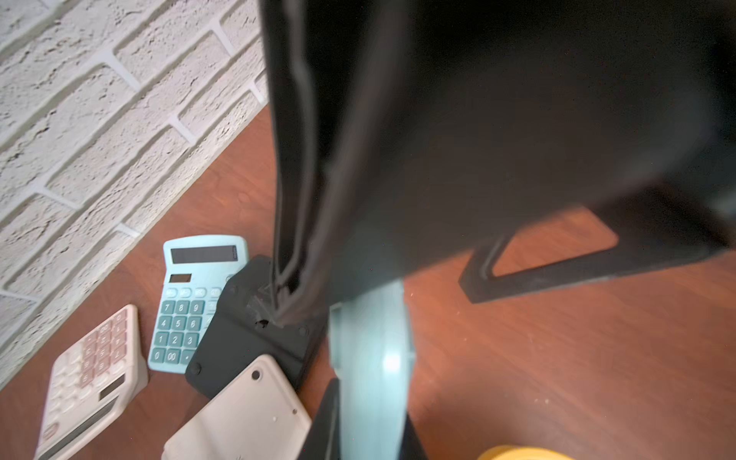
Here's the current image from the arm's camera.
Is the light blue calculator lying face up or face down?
The light blue calculator is lying face up.

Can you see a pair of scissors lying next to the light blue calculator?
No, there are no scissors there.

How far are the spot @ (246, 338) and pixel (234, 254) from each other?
Close to 94 mm.

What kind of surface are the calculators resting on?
A reddish-brown wooden surface

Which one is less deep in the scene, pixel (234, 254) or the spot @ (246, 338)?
It's the spot @ (246, 338).

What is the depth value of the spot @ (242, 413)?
Around 226 mm.

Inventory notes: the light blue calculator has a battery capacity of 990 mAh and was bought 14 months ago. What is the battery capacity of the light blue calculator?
The light blue calculator's battery capacity is 990 mAh.

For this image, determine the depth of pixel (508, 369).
Looks like 229 mm.

